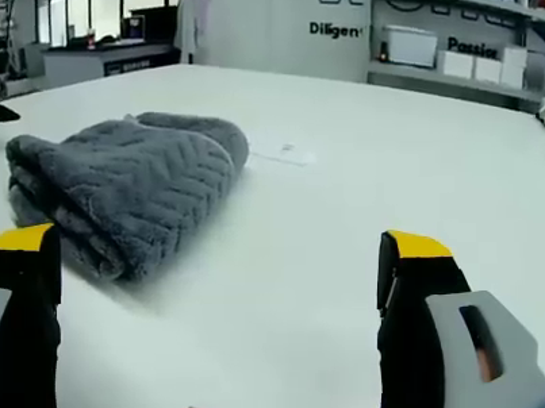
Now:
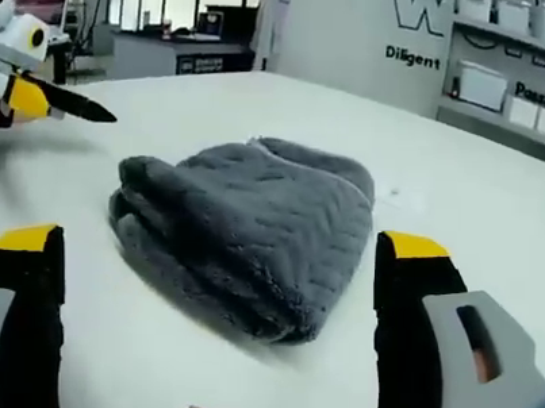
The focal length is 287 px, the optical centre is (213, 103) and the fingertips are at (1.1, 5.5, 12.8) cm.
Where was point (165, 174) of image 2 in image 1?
[29, 144]
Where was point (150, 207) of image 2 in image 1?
[25, 174]
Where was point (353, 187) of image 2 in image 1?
[207, 139]
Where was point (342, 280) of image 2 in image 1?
[185, 220]
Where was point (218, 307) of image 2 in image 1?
[70, 247]
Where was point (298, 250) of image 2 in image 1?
[126, 189]
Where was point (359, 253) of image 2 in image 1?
[208, 197]
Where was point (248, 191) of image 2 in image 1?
[102, 151]
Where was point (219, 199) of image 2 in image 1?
[65, 155]
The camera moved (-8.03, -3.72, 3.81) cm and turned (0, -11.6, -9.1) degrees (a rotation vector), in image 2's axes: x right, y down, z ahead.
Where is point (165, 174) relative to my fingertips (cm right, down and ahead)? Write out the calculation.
Same point in image 1: (29, 144)
Lens distortion: too large to triangulate
Estimated depth ≈ 19.5 cm
Right of the camera ≈ -3.4 cm
Down from the camera ≈ 5.0 cm
From the fingertips = (right, down, depth) - fingertips = (-3.4, 5.0, 19.5) - (1.1, 5.5, 12.8) = (-4.5, -0.5, 6.7) cm
If I closed now, would that point be between the fingertips? no
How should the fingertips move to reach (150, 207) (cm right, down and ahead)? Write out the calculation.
Same point in image 1: (25, 174)
Lens distortion: large, but it mostly cancels out here
With the camera's turn undone = (25, 174) rotated by (0, 11.6, 9.1) degrees = (91, 144)
Shift in y = 144 - 207 = -63 px
Pixels from centre = 144 - 103 = 41 px
Depth = (focal length * move down - pixels from centre * move ahead) / shift = (287 * (-3.72) - 41 * 3.81) / (-63) = (-1067.64 - 156.21) / (-63) = -1223.85 / (-63) = 19.4 cm
Right of the camera ≈ -4.5 cm
Down from the camera ≈ 7.6 cm
From the fingertips = (right, down, depth) - fingertips = (-4.5, 7.6, 19.4) - (1.1, 5.5, 12.8) = (-5.6, 2.1, 6.6) cm
If I closed now, would that point be between the fingertips? no
